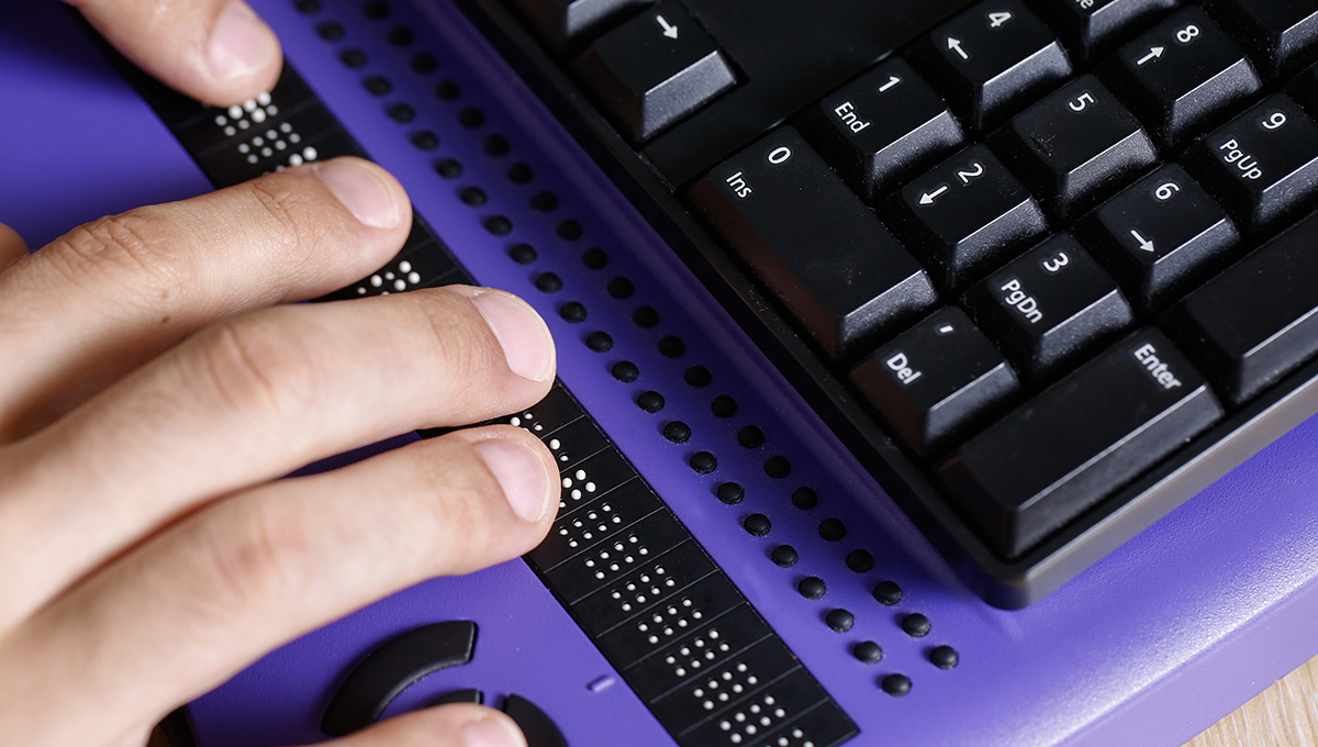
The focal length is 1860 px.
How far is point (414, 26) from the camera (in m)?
0.326
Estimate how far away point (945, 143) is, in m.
0.277
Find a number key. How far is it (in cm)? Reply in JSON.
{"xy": [1049, 308], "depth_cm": 26.2}
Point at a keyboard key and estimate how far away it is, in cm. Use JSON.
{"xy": [1080, 441], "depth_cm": 25.6}
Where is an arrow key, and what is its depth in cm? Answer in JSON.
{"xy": [1160, 237], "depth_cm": 26.6}
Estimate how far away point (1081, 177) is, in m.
0.272
